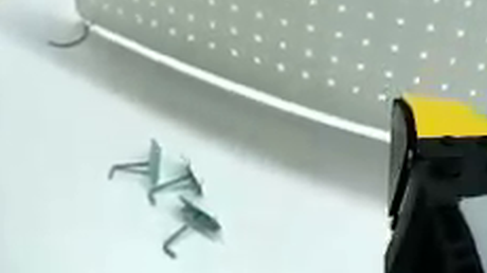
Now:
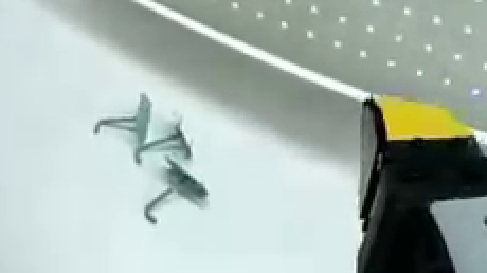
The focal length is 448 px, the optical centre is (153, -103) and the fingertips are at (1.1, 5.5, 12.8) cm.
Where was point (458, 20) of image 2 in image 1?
[443, 53]
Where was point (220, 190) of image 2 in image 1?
[233, 225]
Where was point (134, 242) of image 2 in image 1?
out of view
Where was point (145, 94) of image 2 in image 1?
[154, 139]
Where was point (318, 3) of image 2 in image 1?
[312, 46]
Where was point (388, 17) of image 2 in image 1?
[376, 55]
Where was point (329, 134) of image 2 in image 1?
[339, 168]
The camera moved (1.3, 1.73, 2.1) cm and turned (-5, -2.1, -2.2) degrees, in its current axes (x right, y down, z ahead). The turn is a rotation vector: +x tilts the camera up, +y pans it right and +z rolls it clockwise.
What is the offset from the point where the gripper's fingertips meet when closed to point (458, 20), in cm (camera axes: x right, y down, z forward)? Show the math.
In image 1: (443, 53)
Lens distortion: too large to triangulate
Depth ≈ 25.5 cm
Right of the camera ≈ 21.6 cm
Down from the camera ≈ 8.7 cm
Offset = (right, down, depth) - fingertips = (21.6, 8.7, 25.5) - (1.1, 5.5, 12.8) = (20.5, 3.2, 12.7) cm
Between the fingers? no
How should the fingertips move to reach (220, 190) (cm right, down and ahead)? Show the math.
In image 1: (233, 225)
Lens distortion: too large to triangulate
Depth ≈ 26.2 cm
Right of the camera ≈ 4.7 cm
Down from the camera ≈ 20.5 cm
Offset = (right, down, depth) - fingertips = (4.7, 20.5, 26.2) - (1.1, 5.5, 12.8) = (3.6, 15.0, 13.4) cm
Between the fingers? no
